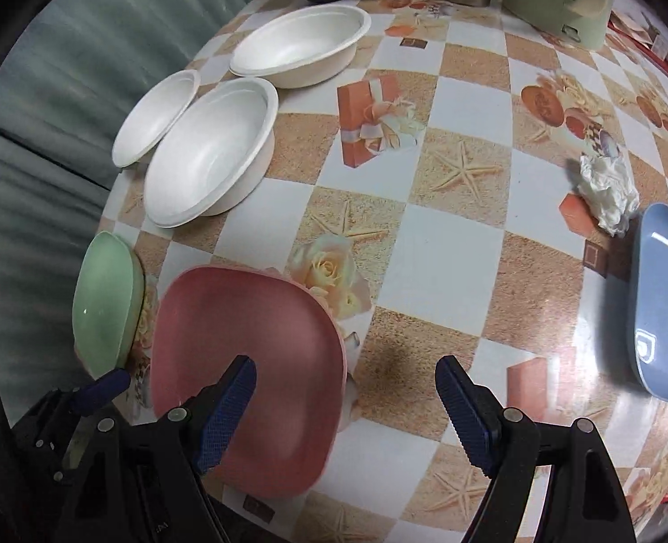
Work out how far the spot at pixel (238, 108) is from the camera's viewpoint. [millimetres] 190 mm
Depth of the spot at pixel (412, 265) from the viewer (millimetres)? 153 mm
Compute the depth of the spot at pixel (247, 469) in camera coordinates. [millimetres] 146 mm
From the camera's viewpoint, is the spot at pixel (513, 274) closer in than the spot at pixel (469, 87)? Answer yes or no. Yes
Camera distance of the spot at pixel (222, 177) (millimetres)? 209 mm
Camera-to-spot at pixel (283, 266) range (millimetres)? 175 mm
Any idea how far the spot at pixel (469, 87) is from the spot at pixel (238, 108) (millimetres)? 190 mm
